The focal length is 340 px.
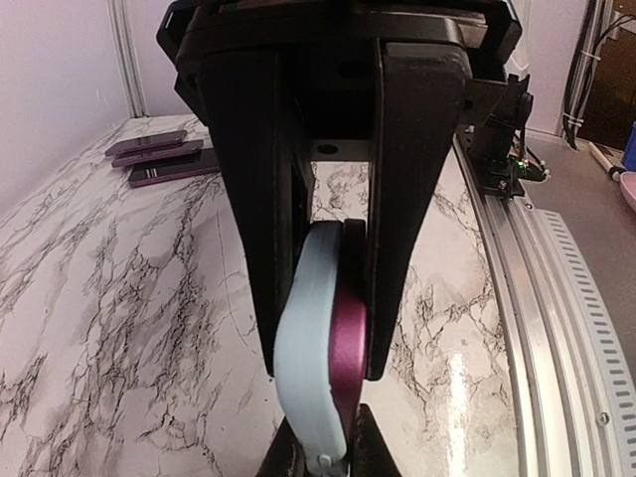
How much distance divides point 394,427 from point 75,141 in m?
0.75

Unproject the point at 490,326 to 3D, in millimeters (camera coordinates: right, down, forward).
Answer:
(135, 66, 245)

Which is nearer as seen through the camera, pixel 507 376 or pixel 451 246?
pixel 507 376

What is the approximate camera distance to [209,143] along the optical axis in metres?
0.51

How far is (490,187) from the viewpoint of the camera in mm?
393

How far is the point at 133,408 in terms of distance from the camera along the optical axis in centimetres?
19.4

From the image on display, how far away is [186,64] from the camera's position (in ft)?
0.21

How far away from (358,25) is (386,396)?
211 mm

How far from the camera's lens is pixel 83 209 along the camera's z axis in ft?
1.26

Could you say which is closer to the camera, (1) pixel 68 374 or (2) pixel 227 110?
(2) pixel 227 110

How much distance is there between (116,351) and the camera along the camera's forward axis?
9.02 inches

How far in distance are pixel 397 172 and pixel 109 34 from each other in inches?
33.68

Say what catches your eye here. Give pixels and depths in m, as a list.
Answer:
- aluminium rail (556, 298): 0.265 m
- light blue phone case (303, 338): 0.063 m
- magenta phone (350, 333): 0.068 m

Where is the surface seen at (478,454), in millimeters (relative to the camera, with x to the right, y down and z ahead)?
(99, 134, 171)

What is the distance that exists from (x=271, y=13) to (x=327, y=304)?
67mm

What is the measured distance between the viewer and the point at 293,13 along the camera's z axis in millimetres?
65

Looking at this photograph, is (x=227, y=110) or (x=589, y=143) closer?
(x=227, y=110)

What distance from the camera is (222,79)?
0.206 feet
